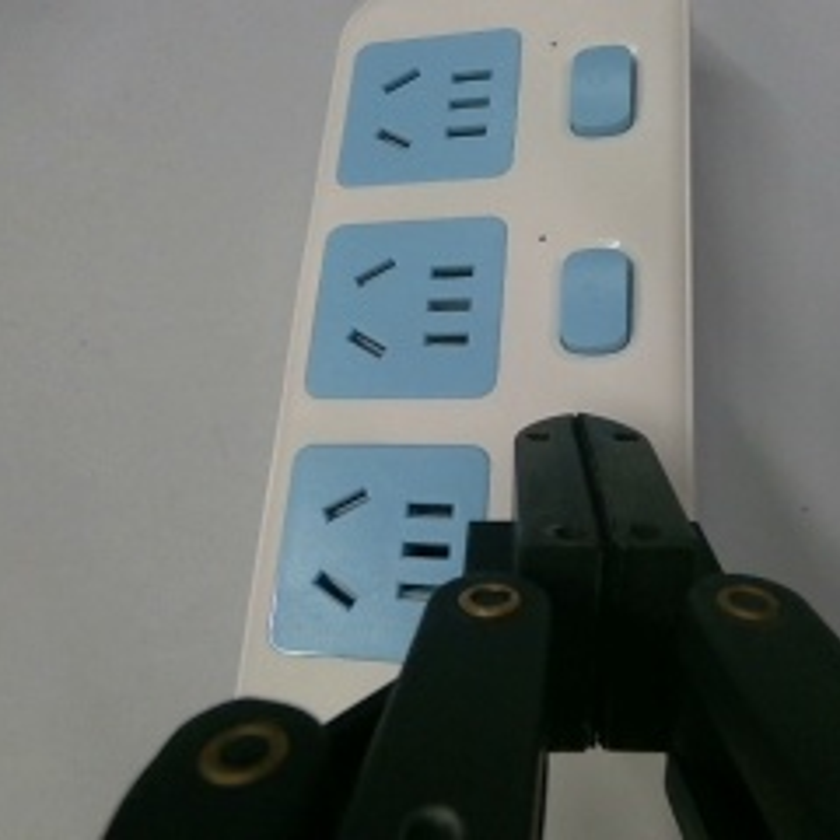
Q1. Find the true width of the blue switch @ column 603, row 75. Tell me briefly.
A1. Roughly 11 millimetres.

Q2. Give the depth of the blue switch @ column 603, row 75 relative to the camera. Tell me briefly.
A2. Roughly 137 millimetres from the viewpoint.

